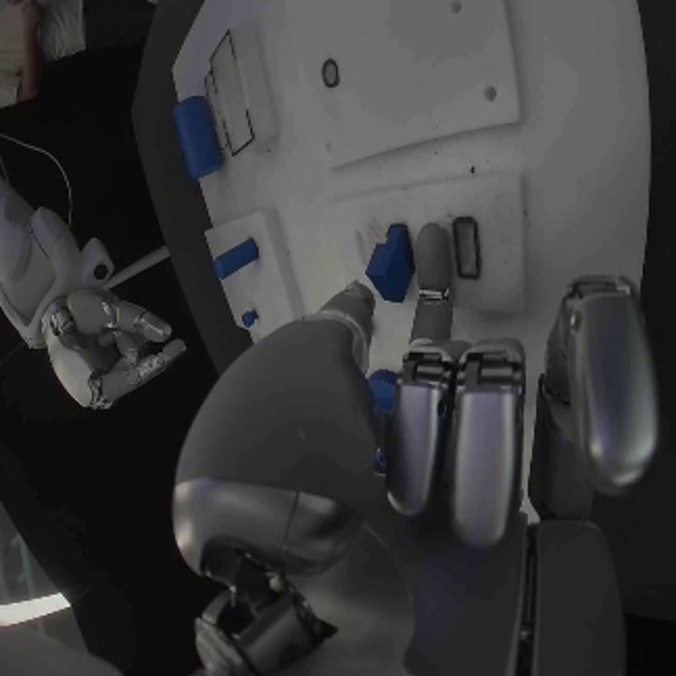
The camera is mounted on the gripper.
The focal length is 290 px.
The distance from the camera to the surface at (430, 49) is 86 mm.
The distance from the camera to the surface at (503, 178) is 91 mm.
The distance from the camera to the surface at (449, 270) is 119 mm.
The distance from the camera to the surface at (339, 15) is 103 mm.
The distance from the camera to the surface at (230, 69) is 158 mm.
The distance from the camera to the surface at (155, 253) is 1106 mm.
